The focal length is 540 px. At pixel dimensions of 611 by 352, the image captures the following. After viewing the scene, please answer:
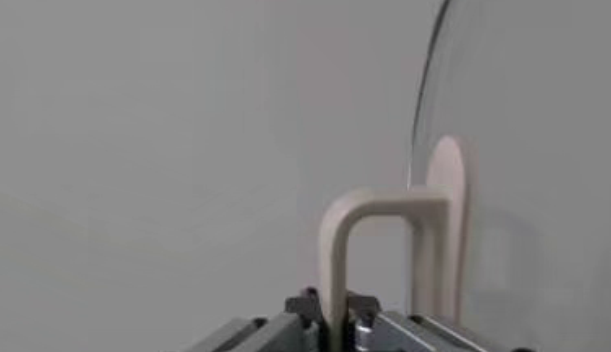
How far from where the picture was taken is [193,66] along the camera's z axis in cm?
60.6

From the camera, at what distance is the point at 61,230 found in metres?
0.68

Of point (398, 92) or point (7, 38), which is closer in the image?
point (398, 92)

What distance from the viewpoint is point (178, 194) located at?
0.63 metres

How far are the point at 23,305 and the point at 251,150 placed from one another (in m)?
0.38

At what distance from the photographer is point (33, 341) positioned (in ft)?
2.32

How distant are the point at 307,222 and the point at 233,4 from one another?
254mm

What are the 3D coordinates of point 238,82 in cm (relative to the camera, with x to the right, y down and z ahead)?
(-7.4, -10.4, 59.8)

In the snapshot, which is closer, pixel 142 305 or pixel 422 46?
pixel 422 46

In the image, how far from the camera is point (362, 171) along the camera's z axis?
0.60m

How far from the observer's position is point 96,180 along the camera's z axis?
0.65 metres

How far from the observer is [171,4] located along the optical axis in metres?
0.60

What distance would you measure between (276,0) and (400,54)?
144 millimetres

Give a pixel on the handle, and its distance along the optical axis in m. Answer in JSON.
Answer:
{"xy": [382, 250], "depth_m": 0.612}

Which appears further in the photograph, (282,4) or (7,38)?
(7,38)

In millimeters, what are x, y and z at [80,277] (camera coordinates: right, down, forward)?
(-287, 130, 679)

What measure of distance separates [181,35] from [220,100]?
0.09 m

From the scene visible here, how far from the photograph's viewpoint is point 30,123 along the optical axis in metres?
0.66
